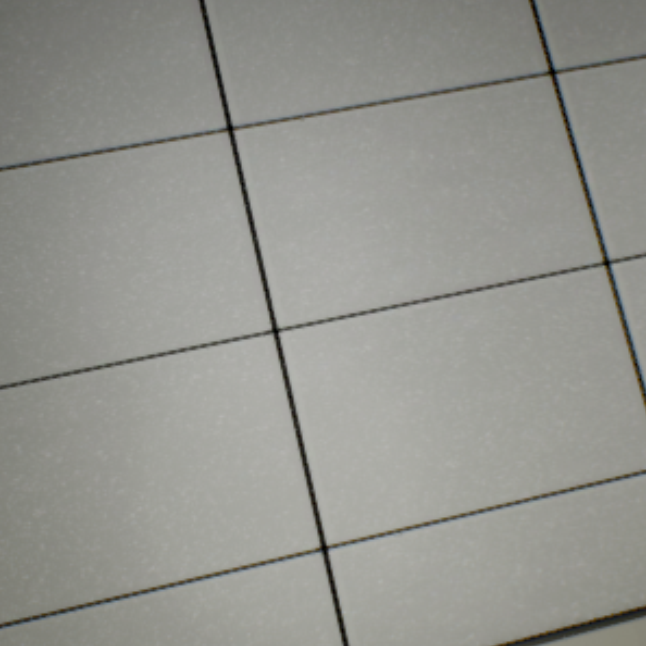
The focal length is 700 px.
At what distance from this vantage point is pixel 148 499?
1472 mm

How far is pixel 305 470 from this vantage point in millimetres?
1553

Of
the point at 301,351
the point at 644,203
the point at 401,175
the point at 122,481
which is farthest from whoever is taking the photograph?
the point at 644,203

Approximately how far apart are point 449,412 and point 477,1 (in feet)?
3.34

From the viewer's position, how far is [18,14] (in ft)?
5.05

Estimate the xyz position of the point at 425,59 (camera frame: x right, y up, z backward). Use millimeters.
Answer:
(236, 642, -1741)

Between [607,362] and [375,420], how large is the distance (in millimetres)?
573

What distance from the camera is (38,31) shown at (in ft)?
5.07

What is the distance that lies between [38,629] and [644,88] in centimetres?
190

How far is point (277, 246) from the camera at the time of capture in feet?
5.26

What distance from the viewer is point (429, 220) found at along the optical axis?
1.69 m

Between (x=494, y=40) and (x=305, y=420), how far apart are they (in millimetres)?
1048

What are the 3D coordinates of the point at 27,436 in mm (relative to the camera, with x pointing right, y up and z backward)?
(-644, -245, -1432)

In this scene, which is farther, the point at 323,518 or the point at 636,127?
the point at 636,127

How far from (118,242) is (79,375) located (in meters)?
0.31

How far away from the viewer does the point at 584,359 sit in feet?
5.66

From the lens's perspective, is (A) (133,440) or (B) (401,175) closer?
(A) (133,440)

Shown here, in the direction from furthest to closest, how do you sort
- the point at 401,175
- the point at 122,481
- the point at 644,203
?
the point at 644,203 → the point at 401,175 → the point at 122,481

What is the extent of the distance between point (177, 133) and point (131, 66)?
0.64ft

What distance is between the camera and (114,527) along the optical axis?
1.45 meters

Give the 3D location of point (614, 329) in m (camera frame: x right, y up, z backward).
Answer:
(0.67, -0.01, -1.75)

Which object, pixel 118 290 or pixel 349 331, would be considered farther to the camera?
pixel 349 331

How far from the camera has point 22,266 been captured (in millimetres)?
1473
